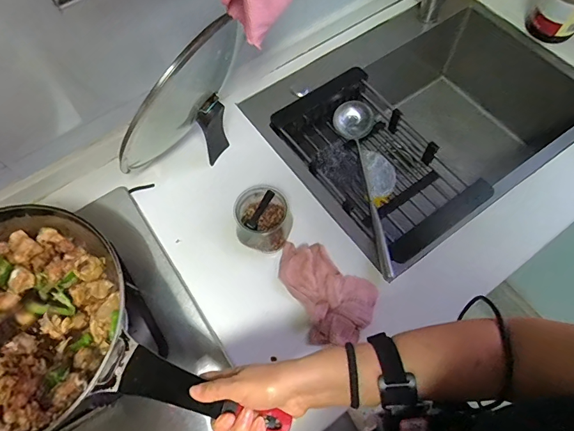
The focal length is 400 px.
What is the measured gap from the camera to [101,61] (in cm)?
72.1

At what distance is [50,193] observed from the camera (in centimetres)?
70.3

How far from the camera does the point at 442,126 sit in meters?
1.147

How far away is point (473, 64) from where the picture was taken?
1.035 metres

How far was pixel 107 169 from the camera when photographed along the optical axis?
727 millimetres

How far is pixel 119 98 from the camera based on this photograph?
78.6 cm

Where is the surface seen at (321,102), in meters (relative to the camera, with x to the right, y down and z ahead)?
(0.076, -0.245, 0.868)

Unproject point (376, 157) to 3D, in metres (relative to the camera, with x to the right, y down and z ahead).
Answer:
(0.187, -0.122, 0.840)

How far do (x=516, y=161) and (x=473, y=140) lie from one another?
0.407 ft

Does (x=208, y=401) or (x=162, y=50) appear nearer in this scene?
(x=208, y=401)

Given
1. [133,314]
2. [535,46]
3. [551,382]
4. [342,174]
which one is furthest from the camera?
[535,46]

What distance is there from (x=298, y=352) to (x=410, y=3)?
87.4 centimetres

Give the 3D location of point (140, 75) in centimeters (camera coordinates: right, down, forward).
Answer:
(-27.8, -26.5, 75.9)

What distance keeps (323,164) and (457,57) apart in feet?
1.854

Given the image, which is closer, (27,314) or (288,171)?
(27,314)

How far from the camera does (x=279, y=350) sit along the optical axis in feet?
1.981

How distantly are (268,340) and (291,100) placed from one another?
49.5 cm

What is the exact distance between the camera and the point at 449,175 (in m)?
0.800

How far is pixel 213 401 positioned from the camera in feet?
1.330

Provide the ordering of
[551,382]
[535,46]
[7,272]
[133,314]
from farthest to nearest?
1. [535,46]
2. [133,314]
3. [7,272]
4. [551,382]

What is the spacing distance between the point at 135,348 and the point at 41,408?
13.9 centimetres

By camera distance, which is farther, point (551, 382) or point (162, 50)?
point (162, 50)

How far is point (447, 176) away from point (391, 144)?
0.135m
